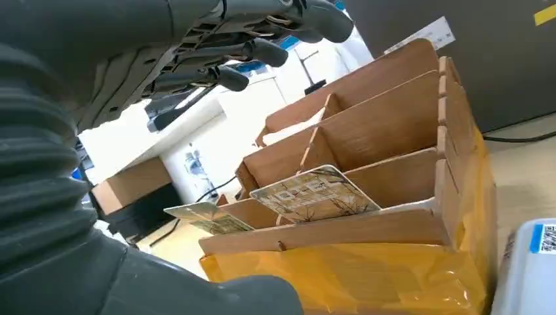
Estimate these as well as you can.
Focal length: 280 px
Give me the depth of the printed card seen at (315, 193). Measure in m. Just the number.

0.142

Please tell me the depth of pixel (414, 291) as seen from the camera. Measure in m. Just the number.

0.145

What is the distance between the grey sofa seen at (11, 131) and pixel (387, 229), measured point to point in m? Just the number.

Not visible.

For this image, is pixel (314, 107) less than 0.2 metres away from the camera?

No.

